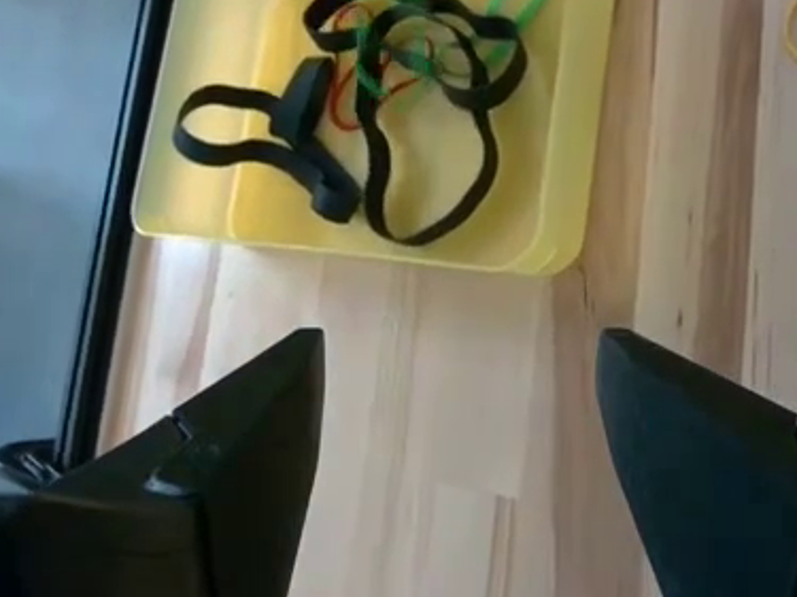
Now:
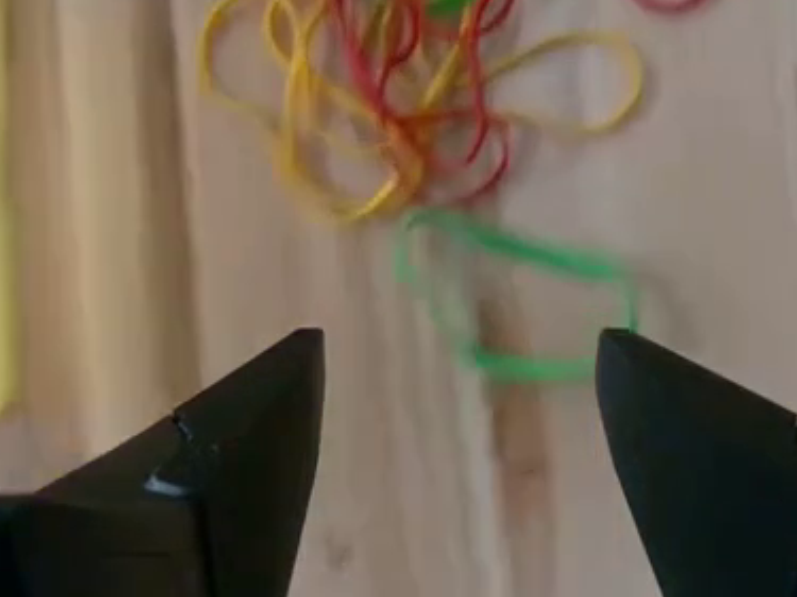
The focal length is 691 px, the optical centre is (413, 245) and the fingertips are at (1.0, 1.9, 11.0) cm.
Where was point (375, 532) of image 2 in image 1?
out of view
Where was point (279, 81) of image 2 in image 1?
out of view
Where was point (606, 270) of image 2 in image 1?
out of view
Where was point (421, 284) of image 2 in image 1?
out of view
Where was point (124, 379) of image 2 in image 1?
[674, 262]
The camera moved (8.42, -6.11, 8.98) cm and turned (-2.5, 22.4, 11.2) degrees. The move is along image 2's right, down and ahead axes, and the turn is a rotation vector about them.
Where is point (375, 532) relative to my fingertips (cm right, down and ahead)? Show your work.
In image 1: out of view, so can't triangulate
Depth ≈ 20.1 cm
Right of the camera = (x - centre x) · depth / focal length = (375 - 413) · 20.1 / 691 = -1.1 cm
Down from the camera = (y - centre y) · depth / focal length = (532 - 245) · 20.1 / 691 = 8.3 cm
From the fingertips = (right, down, depth) - fingertips = (-1.1, 8.3, 20.1) - (1.0, 1.9, 11.0) = (-2.1, 6.4, 9.1) cm
Would closing now pinch that exact spot? no
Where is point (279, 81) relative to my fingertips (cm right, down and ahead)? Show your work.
In image 1: out of view, so can't triangulate
Depth ≈ 21.7 cm
Right of the camera = (x - centre x) · depth / focal length = (279 - 413) · 21.7 / 691 = -4.2 cm
Down from the camera = (y - centre y) · depth / focal length = (81 - 245) · 21.7 / 691 = -5.2 cm
From the fingertips = (right, down, depth) - fingertips = (-4.2, -5.2, 21.7) - (1.0, 1.9, 11.0) = (-5.2, -7.1, 10.7) cm
Would closing now pinch that exact spot? no
